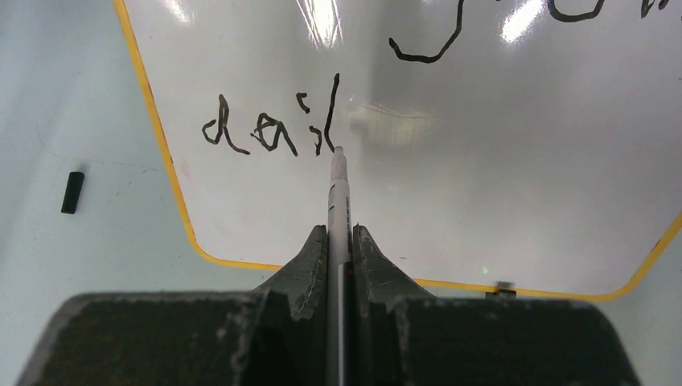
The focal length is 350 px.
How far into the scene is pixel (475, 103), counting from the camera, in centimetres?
Somewhere near 19.6 cm.
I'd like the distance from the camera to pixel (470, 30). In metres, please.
It's about 0.176 m away.
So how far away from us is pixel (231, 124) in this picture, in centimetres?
Roughly 22.2 cm.
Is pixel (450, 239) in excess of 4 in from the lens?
Yep
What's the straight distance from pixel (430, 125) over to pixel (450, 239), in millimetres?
About 92 mm, straight-line.
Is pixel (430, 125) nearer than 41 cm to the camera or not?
Yep
